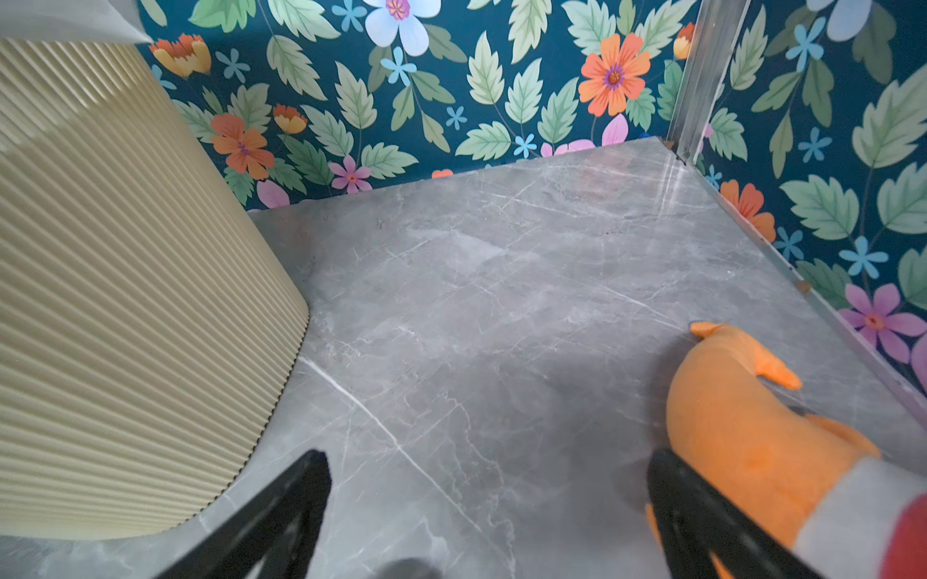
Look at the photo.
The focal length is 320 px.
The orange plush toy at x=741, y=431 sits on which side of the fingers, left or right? right
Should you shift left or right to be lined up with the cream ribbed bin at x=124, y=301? left
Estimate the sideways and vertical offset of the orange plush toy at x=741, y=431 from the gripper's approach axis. right 4.8 inches; down 1.5 inches
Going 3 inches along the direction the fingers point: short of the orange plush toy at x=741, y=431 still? no
